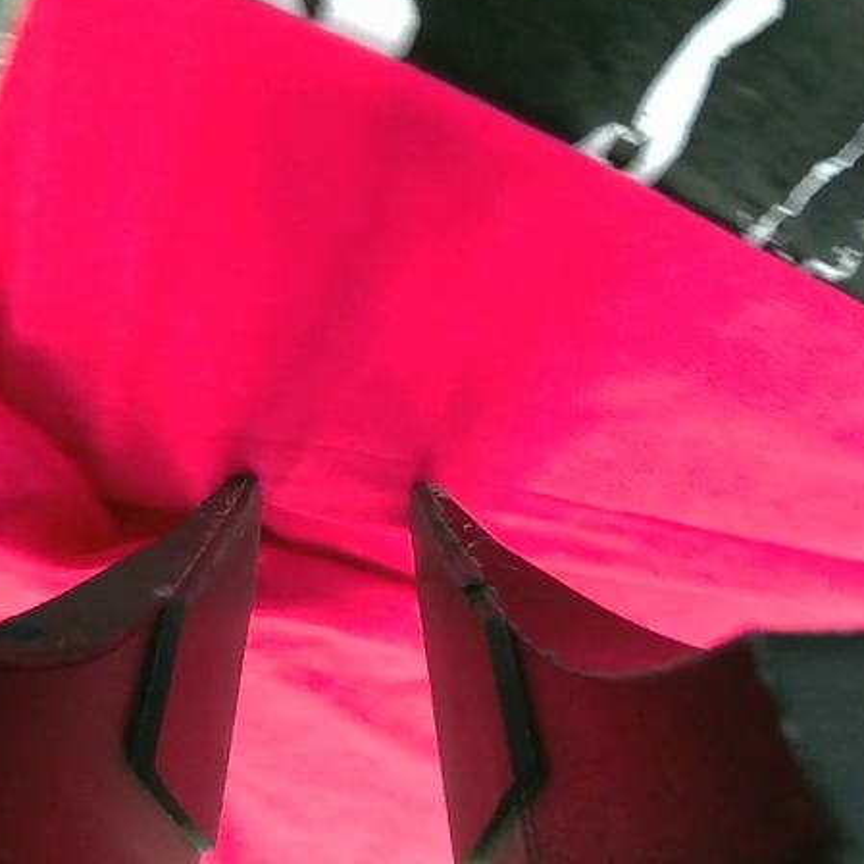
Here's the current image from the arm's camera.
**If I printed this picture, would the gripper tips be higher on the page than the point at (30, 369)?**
No.

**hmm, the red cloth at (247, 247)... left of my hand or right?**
Left, no doubt.

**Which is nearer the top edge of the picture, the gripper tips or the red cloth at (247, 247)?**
The red cloth at (247, 247) is closer to the top edge than the gripper tips.

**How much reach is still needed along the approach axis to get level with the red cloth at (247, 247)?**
0.019 m or so.

